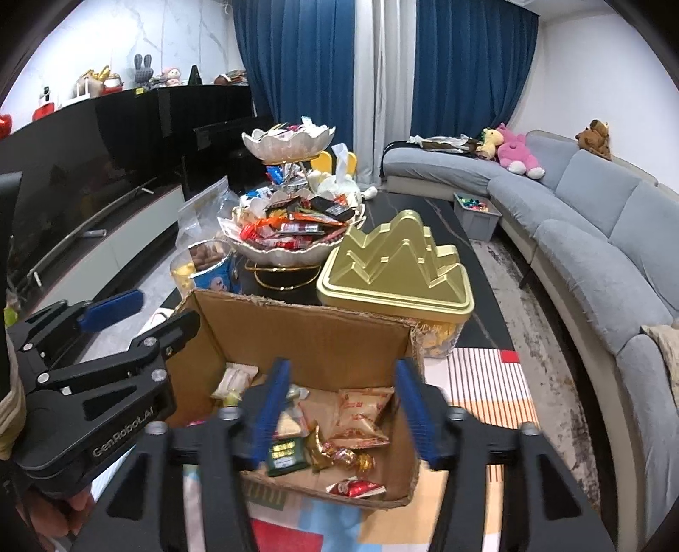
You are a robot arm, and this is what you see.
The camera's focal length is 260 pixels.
**Question:** How much distance lies between the foil-wrapped candy at (x=341, y=456) and the orange packet at (x=363, y=414), point to point?
(A) 3.2cm
(B) 5.8cm
**Answer:** B

**Question:** How far off is the orange packet at (x=363, y=414) from whoever took this picture?
(A) 6.0cm
(B) 50.4cm
(C) 12.2cm
(D) 24.8cm
**Answer:** D

**Question:** is the foil-wrapped candy at (x=341, y=456) nearer to camera compared to the surface at (x=467, y=227)
(A) Yes
(B) No
**Answer:** A

**Question:** Let me know the depth of the surface at (x=551, y=309).
(A) 210.7cm
(B) 145.9cm
(C) 101.0cm
(D) 304.3cm
**Answer:** C

**Question:** Tell me if the surface at (x=334, y=209) is farther away than the surface at (x=368, y=403).
(A) No
(B) Yes
**Answer:** B

**Question:** Find the distance between the surface at (x=285, y=446) and the camera.
(A) 25.2cm
(B) 10.6cm
(C) 16.3cm
**Answer:** A

